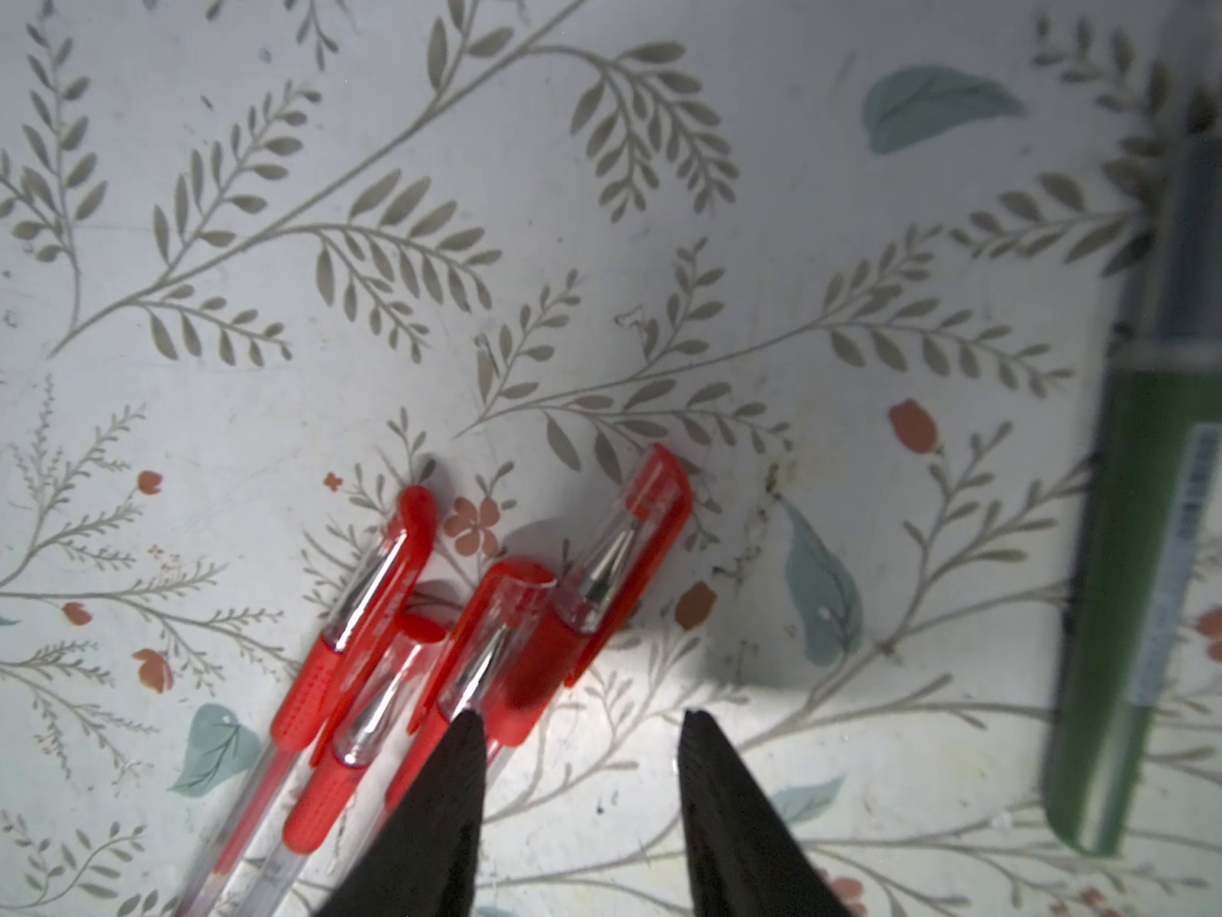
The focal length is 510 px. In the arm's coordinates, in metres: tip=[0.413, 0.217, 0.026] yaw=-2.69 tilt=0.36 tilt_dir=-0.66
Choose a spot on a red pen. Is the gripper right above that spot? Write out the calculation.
Red pen: pixel (360, 625)
Spot straight below the gripper: (604, 693)
Gap right in the image ~ -0.048 m
Gap up in the image ~ 0.016 m
Image right, in the arm's axes = (cos(yaw), sin(yaw)) = (cos(-2.69), sin(-2.69)) = (-0.900, -0.436)
Image up, in the arm's axes = (-sin(yaw), cos(yaw)) = (0.436, -0.900)
Move = gap right * image right + gap up * image up = -0.048 * (-0.900, -0.436) + 0.016 * (0.436, -0.900) = (0.050, 0.007) m
New position = tip + move = (0.413, 0.217) + (0.050, 0.007) = (0.463, 0.224) m
Length of the move = sqrt(0.050**2 + 0.007**2) = 0.050 m
Lined up (within 0.02 m)? 0.050 >= 0.02, so no
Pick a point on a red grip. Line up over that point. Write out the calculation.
Red grip: pixel (299, 717)
Spot straight below the gripper: (604, 693)
Gap right in the image ~ -0.066 m
Gap up in the image ~ -0.007 m
Image right, in the arm's axes = (cos(yaw), sin(yaw)) = (cos(-2.69), sin(-2.69)) = (-0.900, -0.436)
Image up, in the arm's axes = (-sin(yaw), cos(yaw)) = (0.436, -0.900)
Move = gap right * image right + gap up * image up = -0.066 * (-0.900, -0.436) + (-0.007) * (0.436, -0.900) = (0.056, 0.035) m
New position = tip + move = (0.413, 0.217) + (0.056, 0.035) = (0.469, 0.252) m
Length of the move = sqrt(0.056**2 + 0.035**2) = 0.066 m
Lined up before moving (within 0.02 m)? 0.066 >= 0.02, so no
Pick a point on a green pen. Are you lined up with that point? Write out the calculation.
Green pen: pixel (1174, 374)
Spot straight below the gripper: (604, 693)
Gap right in the image ~ 0.086 m
Gap up in the image ~ 0.064 m
Image right, in the arm's axes = (cos(yaw), sin(yaw)) = (cos(-2.69), sin(-2.69)) = (-0.900, -0.436)
Image up, in the arm's axes = (-sin(yaw), cos(yaw)) = (0.436, -0.900)
Move = gap right * image right + gap up * image up = 0.086 * (-0.900, -0.436) + 0.064 * (0.436, -0.900) = (-0.049, -0.095) m
New position = tip + move = (0.413, 0.217) + (-0.049, -0.095) = (0.364, 0.122) m
Length of the move = sqrt((-0.049)**2 + (-0.095)**2) = 0.107 m
Lined up (within 0.02 m)? 0.107 >= 0.02, so no
